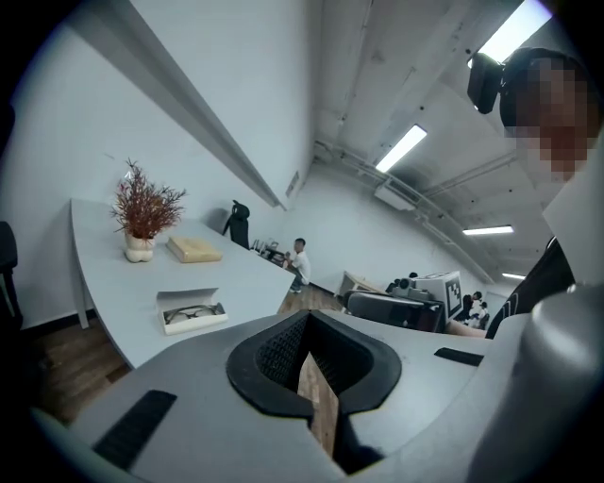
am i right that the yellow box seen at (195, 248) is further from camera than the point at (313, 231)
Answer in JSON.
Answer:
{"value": false}
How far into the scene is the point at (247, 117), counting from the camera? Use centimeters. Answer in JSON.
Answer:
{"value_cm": 89.6}
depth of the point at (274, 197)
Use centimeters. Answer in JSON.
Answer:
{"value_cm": 252.2}
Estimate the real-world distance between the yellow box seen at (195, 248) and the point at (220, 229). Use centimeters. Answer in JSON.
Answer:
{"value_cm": 120.0}
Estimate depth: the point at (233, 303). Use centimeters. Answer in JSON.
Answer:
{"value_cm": 42.6}
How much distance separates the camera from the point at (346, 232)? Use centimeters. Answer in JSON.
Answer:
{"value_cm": 360.1}
